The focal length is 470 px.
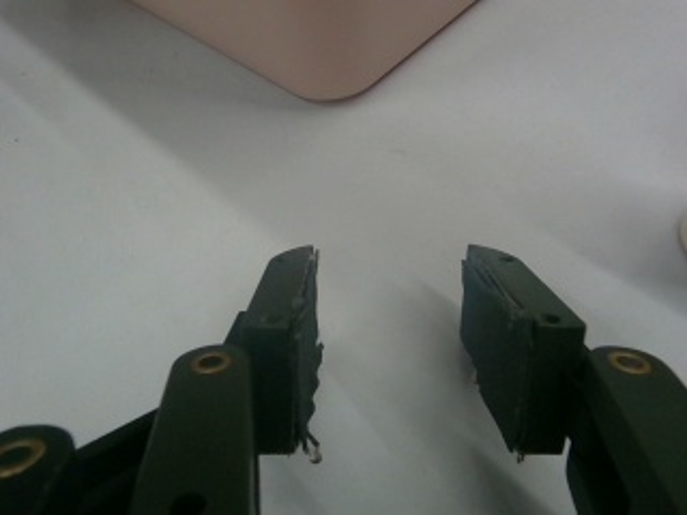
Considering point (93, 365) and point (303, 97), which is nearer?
point (93, 365)

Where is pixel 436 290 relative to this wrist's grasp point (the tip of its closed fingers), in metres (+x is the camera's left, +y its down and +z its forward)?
(-0.014, 0.002, 0.009)

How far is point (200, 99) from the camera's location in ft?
0.568

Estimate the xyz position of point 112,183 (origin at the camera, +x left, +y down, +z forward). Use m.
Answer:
(0.077, -0.025, 0.157)

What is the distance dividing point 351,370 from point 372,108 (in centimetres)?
9.1

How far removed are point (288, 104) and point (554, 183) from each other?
9.3 centimetres

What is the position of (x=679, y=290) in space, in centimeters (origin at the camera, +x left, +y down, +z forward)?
(-8.3, 0.8, 11.3)

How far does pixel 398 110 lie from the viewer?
0.157 metres

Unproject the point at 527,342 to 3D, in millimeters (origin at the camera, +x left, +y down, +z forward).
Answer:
(-27, 13, 69)

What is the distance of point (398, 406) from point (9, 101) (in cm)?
19.3

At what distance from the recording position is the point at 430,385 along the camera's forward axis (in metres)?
0.109

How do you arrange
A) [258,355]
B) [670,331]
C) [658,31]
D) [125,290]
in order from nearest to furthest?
[258,355] < [670,331] < [125,290] < [658,31]

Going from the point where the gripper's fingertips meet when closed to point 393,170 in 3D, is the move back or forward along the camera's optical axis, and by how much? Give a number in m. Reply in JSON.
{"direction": "forward", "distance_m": 0.031}

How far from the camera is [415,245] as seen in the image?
0.129m

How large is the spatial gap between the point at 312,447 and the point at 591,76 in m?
0.146

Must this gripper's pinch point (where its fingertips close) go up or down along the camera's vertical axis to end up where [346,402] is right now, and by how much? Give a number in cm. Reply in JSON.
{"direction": "down", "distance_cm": 2.8}

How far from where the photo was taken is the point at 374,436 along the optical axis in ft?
0.344

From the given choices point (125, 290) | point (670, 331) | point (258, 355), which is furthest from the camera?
point (125, 290)

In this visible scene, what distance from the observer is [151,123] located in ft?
0.558

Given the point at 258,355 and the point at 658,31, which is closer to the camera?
the point at 258,355

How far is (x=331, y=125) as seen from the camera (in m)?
0.157

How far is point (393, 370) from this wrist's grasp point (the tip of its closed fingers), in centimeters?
2.1

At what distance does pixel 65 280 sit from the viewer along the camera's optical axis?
139 millimetres

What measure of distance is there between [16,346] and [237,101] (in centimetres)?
10.4

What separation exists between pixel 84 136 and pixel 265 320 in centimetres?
14.2

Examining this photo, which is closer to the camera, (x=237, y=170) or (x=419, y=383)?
(x=419, y=383)

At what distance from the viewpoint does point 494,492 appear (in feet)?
0.315
